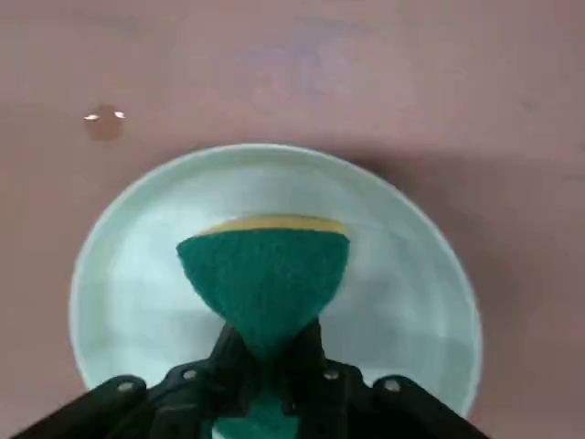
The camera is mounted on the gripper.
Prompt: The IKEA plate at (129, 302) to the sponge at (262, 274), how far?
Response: Approx. 3.6 inches.

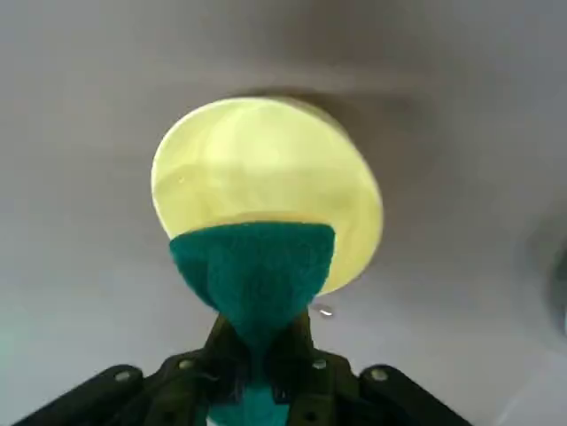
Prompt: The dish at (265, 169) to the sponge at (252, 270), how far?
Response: Approx. 3.6 inches.

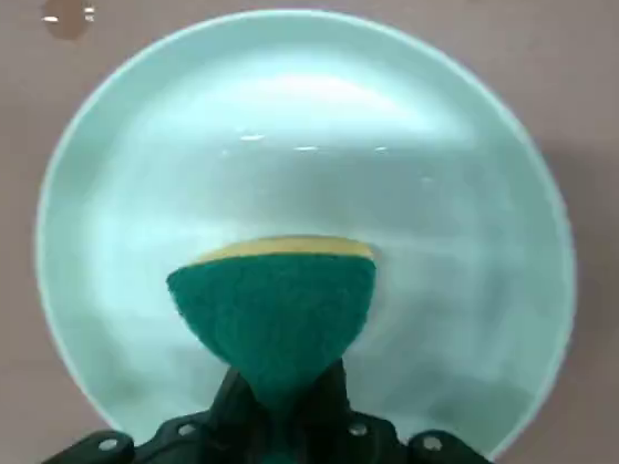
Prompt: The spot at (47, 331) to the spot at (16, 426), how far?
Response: Approx. 2.4 inches.

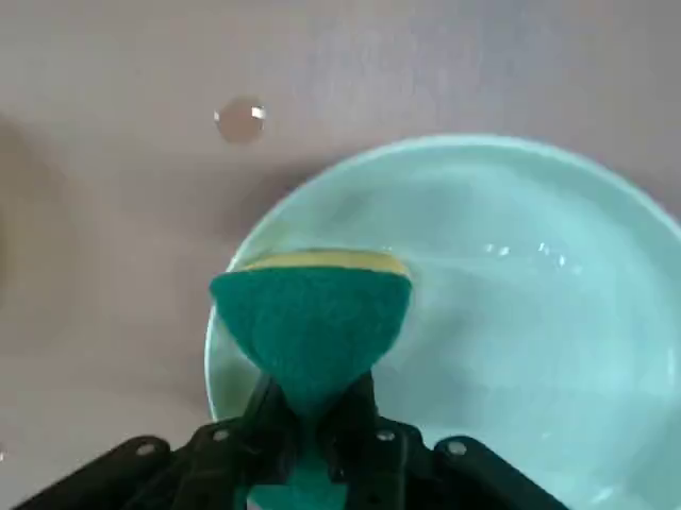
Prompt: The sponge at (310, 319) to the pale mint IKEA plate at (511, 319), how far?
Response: Approx. 3.1 inches.

